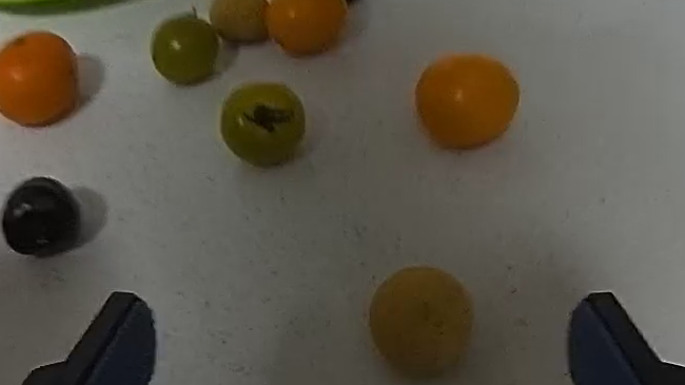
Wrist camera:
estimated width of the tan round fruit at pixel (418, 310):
27 mm
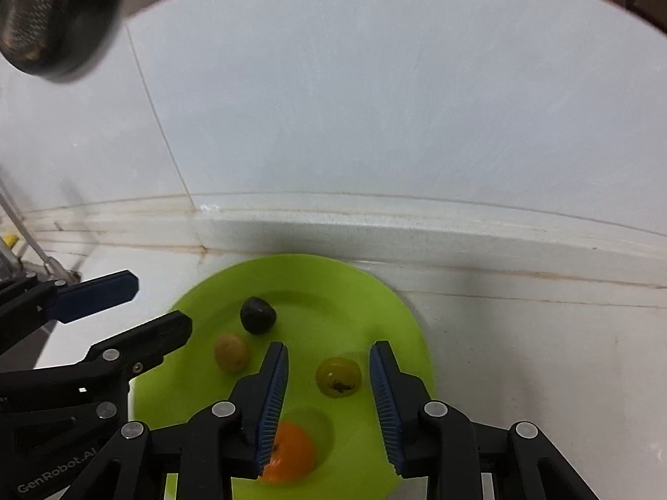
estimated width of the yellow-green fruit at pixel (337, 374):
28 mm
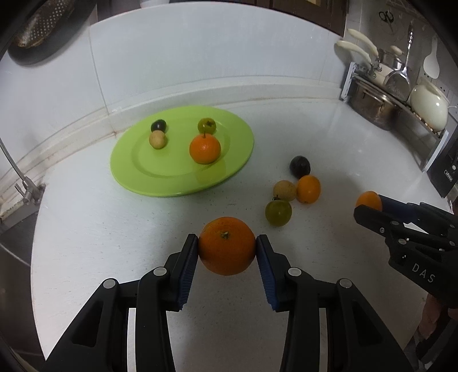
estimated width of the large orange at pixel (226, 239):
35 mm
